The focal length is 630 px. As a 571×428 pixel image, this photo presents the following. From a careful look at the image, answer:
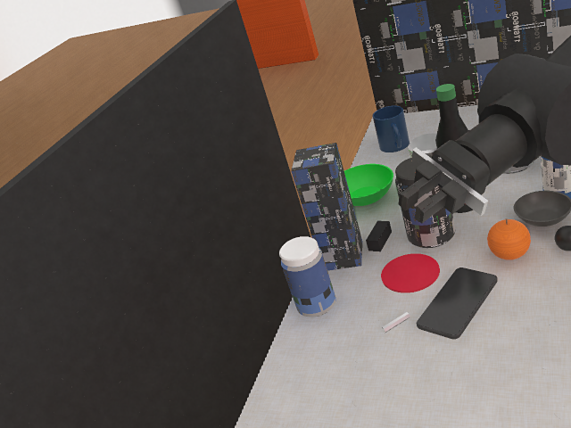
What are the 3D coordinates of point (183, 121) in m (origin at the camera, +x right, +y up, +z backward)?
(-0.205, 0.186, -1.284)

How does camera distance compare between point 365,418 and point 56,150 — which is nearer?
point 365,418

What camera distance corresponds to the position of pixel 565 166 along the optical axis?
1039mm

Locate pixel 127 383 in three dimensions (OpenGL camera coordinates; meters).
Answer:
(-0.267, -0.287, -1.083)

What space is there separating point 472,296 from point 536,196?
0.26 metres

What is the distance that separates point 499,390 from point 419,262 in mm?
291

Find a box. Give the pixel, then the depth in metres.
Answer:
(328,205), 1.022 metres

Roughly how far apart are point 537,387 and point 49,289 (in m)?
0.68

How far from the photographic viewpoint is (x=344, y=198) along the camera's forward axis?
1025 millimetres

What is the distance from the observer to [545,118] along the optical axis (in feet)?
2.19

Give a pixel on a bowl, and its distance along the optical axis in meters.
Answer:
[368, 183], 1.290 meters

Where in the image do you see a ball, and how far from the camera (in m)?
[568, 238], 0.942 m

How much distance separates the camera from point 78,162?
1006mm

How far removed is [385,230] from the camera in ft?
3.66

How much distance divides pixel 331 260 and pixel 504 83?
0.46 m

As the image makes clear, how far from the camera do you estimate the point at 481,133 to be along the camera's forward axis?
0.68 meters

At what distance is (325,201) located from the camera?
3.343 feet

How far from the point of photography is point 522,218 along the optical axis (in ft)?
3.36
